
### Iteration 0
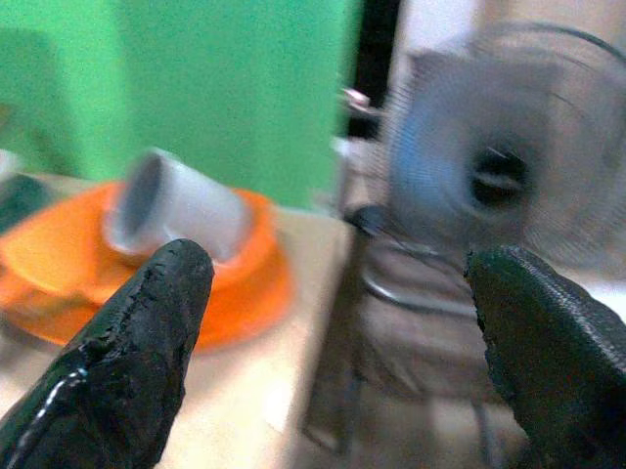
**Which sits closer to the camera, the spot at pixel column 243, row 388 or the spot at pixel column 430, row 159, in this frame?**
The spot at pixel column 243, row 388.

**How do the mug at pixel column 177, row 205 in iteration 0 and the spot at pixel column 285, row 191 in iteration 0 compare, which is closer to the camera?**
The mug at pixel column 177, row 205 in iteration 0.

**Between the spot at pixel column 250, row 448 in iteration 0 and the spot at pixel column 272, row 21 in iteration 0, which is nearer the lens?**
The spot at pixel column 250, row 448 in iteration 0.


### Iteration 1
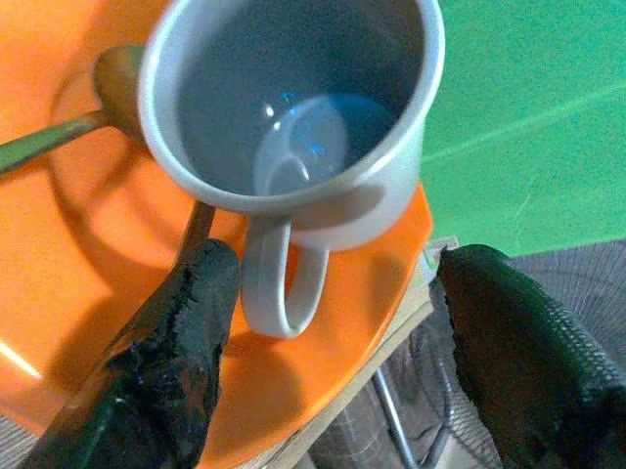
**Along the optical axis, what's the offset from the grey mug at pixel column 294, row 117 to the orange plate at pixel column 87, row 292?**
Roughly -3.9 cm.

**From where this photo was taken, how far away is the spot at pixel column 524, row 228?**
Roughly 24.3 cm.

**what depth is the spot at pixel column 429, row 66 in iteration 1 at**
Roughly 9.4 cm.

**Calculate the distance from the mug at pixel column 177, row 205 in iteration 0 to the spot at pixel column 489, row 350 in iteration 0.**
Roughly 24.6 cm.

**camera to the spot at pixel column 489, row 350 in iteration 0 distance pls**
Roughly 9.0 cm.

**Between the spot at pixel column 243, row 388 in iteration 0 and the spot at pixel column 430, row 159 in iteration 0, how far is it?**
Roughly 52.6 cm.

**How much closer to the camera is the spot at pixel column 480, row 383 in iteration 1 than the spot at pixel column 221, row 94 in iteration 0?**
35.0 cm.

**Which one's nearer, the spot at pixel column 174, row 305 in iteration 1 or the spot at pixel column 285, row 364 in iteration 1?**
The spot at pixel column 174, row 305 in iteration 1.

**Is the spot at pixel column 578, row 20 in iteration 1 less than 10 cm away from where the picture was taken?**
No.

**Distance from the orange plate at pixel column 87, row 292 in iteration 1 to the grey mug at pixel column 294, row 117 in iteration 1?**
Roughly 9.7 cm.

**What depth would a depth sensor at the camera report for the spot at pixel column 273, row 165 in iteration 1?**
Roughly 15.5 cm.

